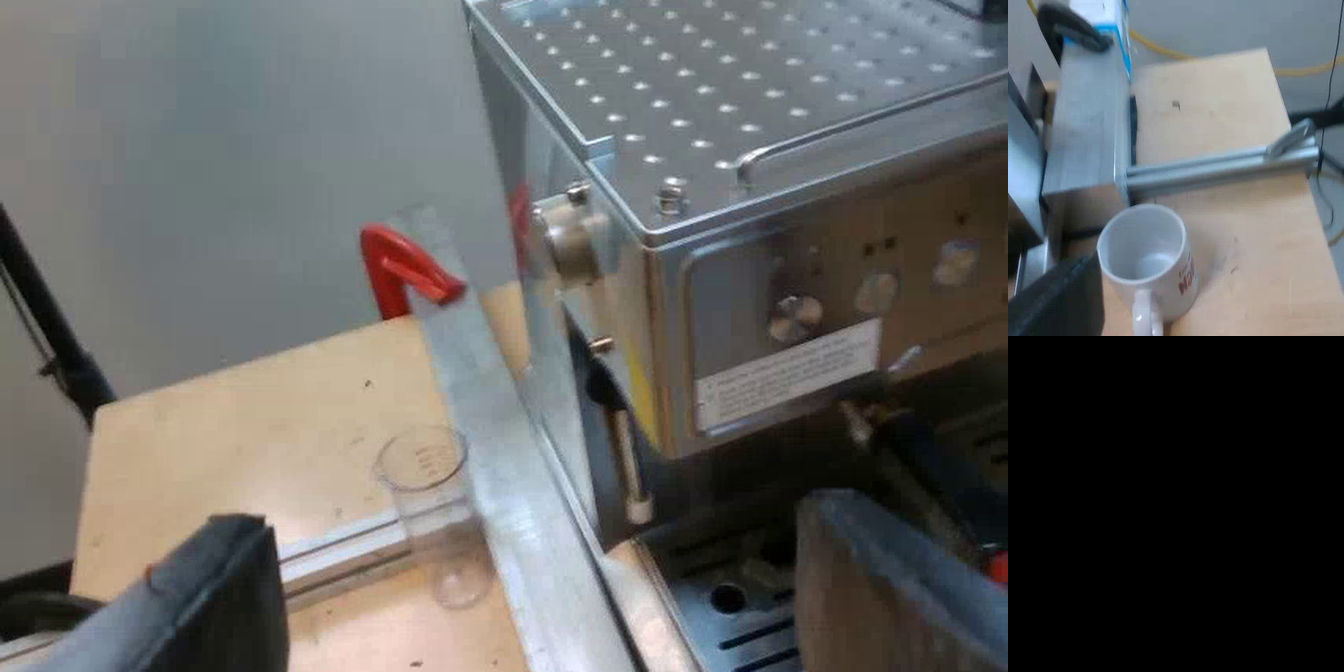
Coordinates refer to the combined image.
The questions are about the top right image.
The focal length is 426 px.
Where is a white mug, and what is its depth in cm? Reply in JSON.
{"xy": [1144, 255], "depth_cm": 44.7}
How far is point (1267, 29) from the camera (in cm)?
126.4
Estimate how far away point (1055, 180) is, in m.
0.457
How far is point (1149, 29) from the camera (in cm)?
121.1
